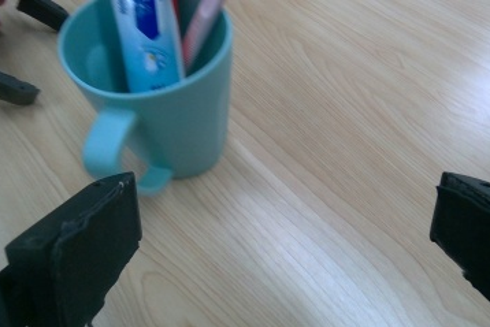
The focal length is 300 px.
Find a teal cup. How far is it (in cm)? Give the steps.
Position in the image: (167, 122)
Opposite edges: (84, 94), (228, 103)
Apparent span = sqrt((228 - 84)**2 + (103 - 94)**2) = 144 px
Actual span ~ 7.5 cm
Distance from the camera = focal length * actual span / apparent span = 300 * 7.5 / 144 = 15.6 cm
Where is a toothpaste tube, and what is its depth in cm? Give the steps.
Position in the image: (144, 17)
Opposite edges: (122, 47), (178, 36)
Apparent span = sqrt((178 - 122)**2 + (47 - 36)**2) = 57 px
Actual span ~ 2.9 cm
Distance from the camera = focal length * actual span / apparent span = 300 * 2.9 / 57 = 15.3 cm
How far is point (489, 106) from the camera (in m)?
0.265
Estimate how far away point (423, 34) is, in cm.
30.9
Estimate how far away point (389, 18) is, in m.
0.321
